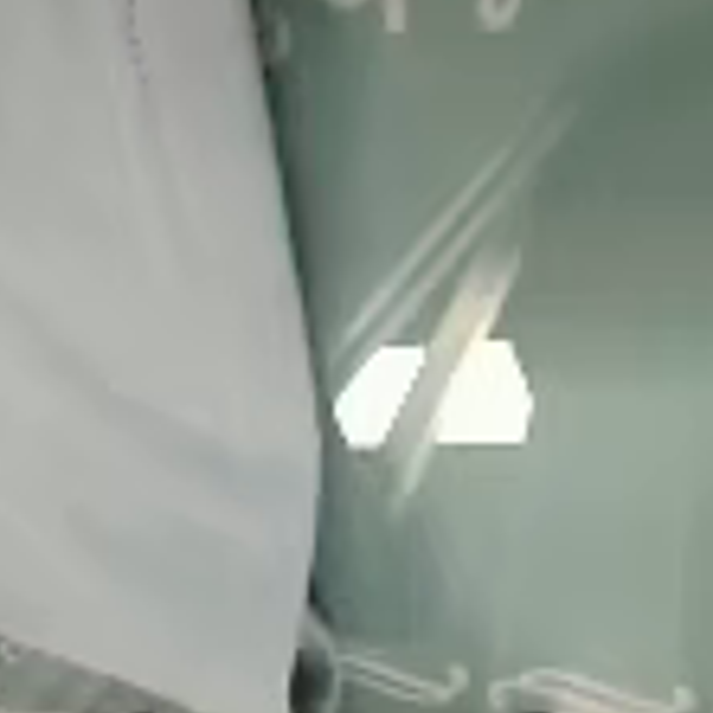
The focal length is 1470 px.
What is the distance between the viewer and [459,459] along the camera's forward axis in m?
0.205

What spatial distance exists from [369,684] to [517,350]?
0.085m

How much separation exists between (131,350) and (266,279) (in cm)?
3.1

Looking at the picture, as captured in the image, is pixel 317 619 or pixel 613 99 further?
pixel 317 619

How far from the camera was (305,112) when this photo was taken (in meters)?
0.180

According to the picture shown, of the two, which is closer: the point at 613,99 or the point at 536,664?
the point at 613,99

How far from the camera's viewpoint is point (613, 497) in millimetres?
196

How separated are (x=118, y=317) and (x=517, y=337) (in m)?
0.062

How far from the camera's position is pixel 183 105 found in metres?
0.184

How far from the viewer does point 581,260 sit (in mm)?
175

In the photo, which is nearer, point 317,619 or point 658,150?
point 658,150

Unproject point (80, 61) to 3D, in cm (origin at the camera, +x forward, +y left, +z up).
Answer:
(18.7, 3.5, 3.7)

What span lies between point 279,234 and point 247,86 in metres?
0.021

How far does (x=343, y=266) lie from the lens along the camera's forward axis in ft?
0.630

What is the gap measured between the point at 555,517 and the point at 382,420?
0.028 m

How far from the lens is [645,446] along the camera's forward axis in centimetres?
18.8

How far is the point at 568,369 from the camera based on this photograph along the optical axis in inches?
7.32

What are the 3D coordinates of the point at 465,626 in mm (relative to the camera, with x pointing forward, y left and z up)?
(227, -17, -42)

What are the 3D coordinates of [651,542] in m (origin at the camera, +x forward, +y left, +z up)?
(0.198, -0.040, -0.025)

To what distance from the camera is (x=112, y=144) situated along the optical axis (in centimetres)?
19.3
